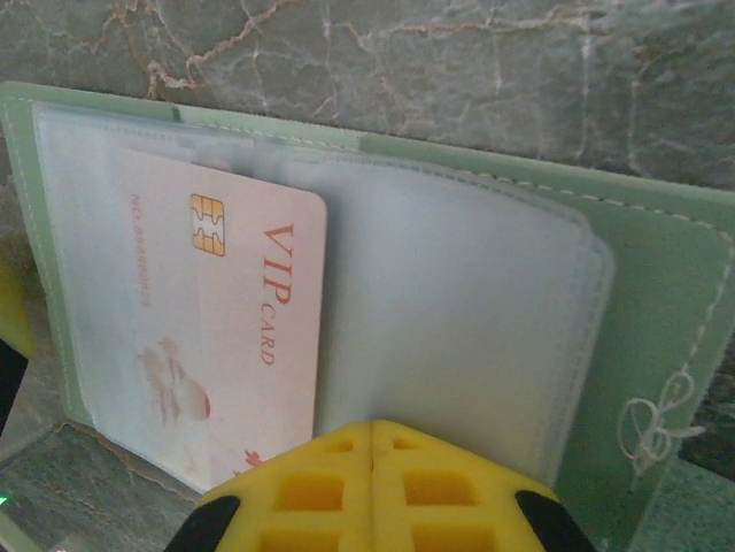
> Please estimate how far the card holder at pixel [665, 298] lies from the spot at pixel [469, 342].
Around 3.1 cm.
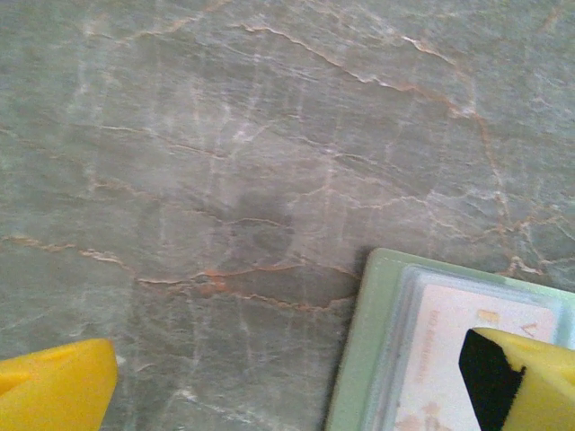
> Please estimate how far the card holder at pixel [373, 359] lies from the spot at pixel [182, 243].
Around 8.7 cm.
